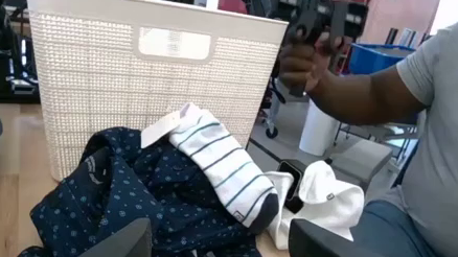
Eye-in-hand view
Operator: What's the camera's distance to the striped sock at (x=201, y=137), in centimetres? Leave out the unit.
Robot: 38.2
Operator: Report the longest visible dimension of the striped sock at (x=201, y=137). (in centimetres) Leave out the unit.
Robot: 15.4
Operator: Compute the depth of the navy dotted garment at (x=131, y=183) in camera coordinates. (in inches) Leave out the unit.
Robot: 12.6
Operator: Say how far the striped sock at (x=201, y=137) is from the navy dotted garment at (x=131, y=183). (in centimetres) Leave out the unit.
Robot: 10.5
